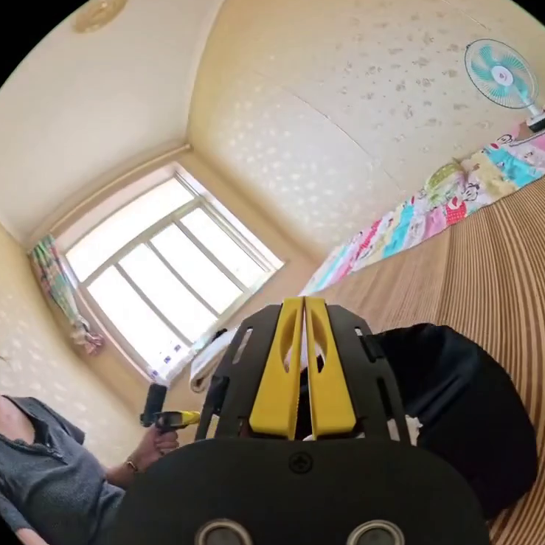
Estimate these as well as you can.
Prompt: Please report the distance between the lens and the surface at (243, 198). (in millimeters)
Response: 2999 millimeters.

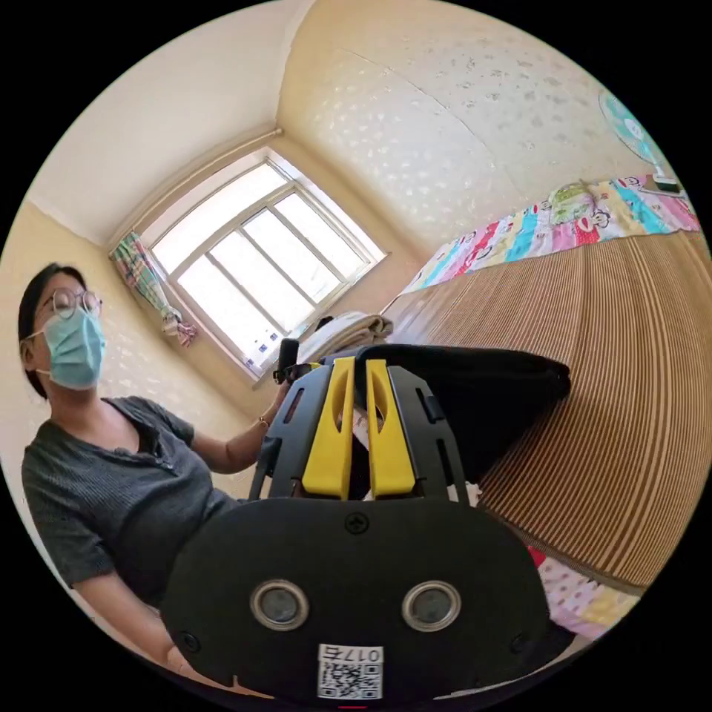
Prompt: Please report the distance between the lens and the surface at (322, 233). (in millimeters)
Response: 2403 millimeters.

